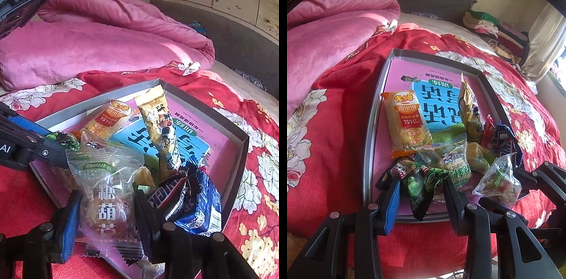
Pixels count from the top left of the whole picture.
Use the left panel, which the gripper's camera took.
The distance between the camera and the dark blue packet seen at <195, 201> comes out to 4.5 inches.
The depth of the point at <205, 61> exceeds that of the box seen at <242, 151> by 21.0 inches.
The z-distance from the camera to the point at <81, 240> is 3.5 inches.
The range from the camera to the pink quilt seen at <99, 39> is 14.7 inches.
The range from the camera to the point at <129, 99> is 12.1 inches.
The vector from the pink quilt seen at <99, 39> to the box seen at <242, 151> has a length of 16.0 inches.
